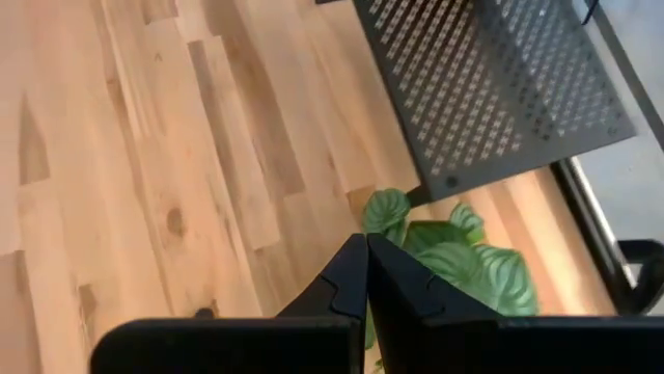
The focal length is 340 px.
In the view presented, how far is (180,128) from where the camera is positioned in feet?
1.321

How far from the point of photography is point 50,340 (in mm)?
342

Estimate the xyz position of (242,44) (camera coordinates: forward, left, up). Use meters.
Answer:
(0.434, 0.125, 0.186)

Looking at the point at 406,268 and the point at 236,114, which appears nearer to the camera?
the point at 406,268

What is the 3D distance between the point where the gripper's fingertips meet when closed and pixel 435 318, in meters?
0.053

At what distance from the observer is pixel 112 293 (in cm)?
35.7

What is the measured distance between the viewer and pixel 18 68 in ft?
1.299

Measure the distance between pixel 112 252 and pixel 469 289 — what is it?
0.365m

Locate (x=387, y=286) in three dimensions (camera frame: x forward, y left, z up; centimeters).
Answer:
(7.7, -1.1, -2.2)

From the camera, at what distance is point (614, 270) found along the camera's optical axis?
1.332 ft

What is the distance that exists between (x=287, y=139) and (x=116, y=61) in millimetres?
233

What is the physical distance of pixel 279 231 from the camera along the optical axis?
1.279 ft

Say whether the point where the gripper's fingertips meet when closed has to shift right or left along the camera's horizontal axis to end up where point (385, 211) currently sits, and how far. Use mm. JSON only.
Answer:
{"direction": "right", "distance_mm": 36}

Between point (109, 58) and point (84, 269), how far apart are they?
0.253m

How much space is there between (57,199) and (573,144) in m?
0.530

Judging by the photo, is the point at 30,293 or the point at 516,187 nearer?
the point at 30,293

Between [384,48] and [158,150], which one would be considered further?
[158,150]

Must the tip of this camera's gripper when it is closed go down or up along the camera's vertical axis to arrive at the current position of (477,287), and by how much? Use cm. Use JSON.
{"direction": "down", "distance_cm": 5.9}

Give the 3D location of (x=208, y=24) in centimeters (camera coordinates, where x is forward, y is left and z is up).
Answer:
(43.5, 17.0, 21.2)

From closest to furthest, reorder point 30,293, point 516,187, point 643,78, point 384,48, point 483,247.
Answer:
1. point 483,247
2. point 384,48
3. point 30,293
4. point 516,187
5. point 643,78

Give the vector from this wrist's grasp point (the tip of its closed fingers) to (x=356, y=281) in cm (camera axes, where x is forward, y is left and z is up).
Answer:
(-3.7, 0.7, -0.1)

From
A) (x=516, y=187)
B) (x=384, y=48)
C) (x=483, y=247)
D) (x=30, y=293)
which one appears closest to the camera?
(x=483, y=247)

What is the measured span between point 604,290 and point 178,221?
52.0 centimetres

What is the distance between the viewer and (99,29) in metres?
0.417

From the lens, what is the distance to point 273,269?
38.0cm

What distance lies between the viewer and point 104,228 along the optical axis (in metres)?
0.370

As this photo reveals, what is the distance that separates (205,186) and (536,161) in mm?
343
